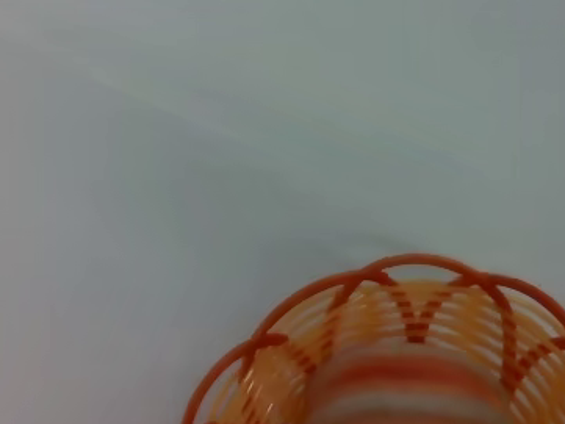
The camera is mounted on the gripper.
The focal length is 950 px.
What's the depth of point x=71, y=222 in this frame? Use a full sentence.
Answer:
Point x=71, y=222 has a depth from the camera of 34.1cm.
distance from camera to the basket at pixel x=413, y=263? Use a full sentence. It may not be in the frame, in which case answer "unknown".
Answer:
The camera sees the basket at pixel x=413, y=263 at a depth of 33.3cm.
